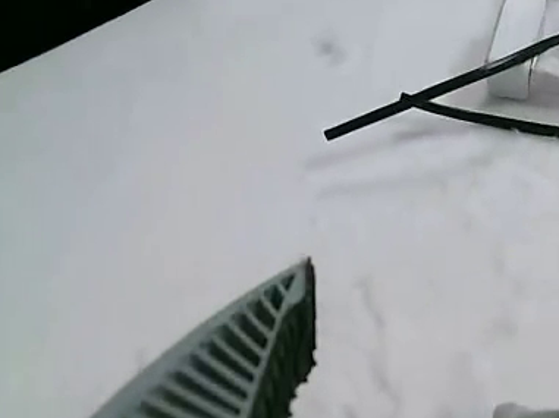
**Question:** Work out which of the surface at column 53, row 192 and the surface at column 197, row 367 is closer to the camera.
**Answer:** the surface at column 197, row 367

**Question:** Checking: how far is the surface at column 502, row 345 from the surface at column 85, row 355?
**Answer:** about 0.157 m

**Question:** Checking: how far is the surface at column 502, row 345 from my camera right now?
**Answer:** about 0.227 m

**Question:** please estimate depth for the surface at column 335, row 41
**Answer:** about 0.307 m

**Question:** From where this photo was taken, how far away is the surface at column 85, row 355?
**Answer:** about 0.271 m

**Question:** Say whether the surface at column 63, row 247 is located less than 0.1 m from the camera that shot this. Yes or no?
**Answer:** no

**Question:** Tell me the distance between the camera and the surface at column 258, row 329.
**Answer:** about 0.110 m

